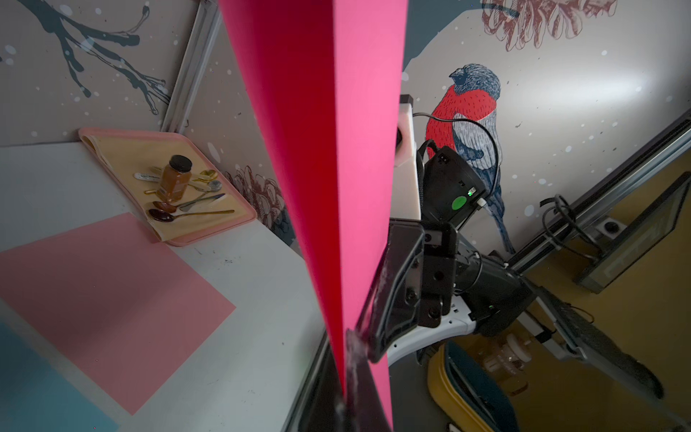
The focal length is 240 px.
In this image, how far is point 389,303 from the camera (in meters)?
0.123

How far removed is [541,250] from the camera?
23.81 inches

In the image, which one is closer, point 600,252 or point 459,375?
point 600,252

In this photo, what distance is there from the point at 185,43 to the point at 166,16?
0.287 feet

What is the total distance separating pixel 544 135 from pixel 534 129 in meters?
0.026

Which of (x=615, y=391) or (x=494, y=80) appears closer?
(x=494, y=80)

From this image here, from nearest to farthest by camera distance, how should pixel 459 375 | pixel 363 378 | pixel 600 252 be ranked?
1. pixel 363 378
2. pixel 600 252
3. pixel 459 375

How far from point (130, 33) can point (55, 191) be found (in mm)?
374

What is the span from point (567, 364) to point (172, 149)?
1287mm

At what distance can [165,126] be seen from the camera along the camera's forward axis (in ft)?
2.507

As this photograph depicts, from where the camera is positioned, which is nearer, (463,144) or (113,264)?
(113,264)

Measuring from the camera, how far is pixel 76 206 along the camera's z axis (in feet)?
1.493

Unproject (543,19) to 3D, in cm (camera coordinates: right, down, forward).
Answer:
(40.5, -37.6, 49.1)

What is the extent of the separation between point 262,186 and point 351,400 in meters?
0.771

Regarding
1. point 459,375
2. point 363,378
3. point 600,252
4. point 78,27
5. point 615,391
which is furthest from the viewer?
point 615,391

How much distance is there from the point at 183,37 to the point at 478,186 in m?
0.843

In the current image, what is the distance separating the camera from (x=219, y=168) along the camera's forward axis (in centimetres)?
79.4

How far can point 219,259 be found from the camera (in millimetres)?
570

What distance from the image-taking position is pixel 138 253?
0.467m

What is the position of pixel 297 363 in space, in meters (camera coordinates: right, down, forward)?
(-0.101, 0.288, 0.514)

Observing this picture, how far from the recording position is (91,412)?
0.305 m

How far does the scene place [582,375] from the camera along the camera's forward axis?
71.2cm

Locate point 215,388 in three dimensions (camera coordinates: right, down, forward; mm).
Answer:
(-212, 262, 399)
